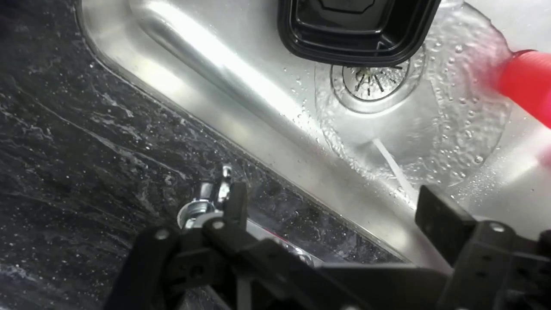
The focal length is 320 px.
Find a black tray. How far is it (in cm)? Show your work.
Location: (345, 32)
Edges: (279, 33), (426, 33)
Span in pixels = 426 − 279 = 147 px
True span ≈ 14.4 cm
Depth = focal length × true span ÷ span in pixels = 320 × 14.4 ÷ 147 = 31.3 cm
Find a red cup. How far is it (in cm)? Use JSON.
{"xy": [525, 81], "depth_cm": 35.4}
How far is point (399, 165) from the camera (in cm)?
45.5
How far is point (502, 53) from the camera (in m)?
0.376
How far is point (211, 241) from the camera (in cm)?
10.8
